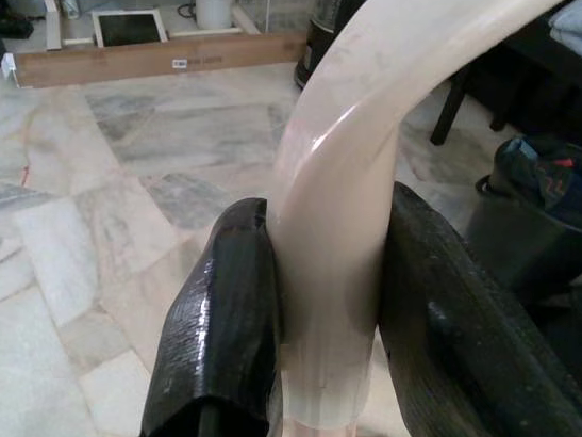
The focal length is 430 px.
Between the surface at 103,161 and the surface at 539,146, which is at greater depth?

The surface at 103,161.

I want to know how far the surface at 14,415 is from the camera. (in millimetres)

673 millimetres.

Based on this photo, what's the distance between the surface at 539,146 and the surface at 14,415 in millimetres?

1075 millimetres.

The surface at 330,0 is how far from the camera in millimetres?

1241 millimetres.

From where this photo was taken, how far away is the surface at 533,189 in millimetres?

844 millimetres.

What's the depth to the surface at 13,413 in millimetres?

674 millimetres.

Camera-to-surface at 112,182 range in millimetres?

1042 millimetres.

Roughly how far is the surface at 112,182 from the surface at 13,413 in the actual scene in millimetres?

546 millimetres.

